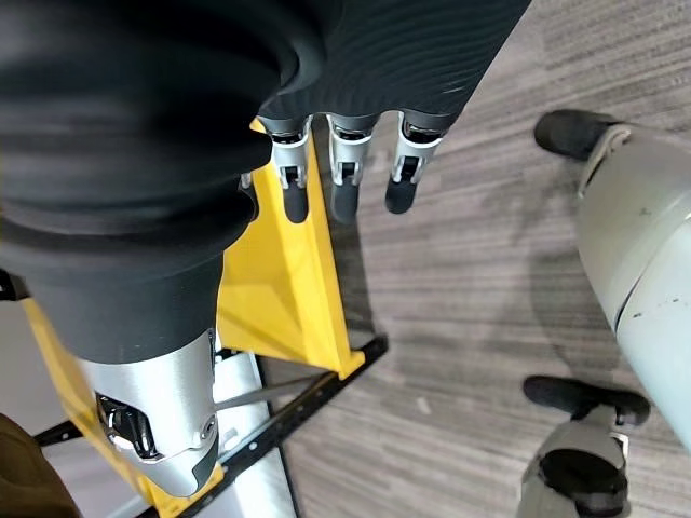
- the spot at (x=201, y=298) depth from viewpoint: 2.9 inches.
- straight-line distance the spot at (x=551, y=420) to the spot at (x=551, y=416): 0.4 inches.
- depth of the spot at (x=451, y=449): 31.2 inches.
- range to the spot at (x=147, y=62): 1.6 inches.
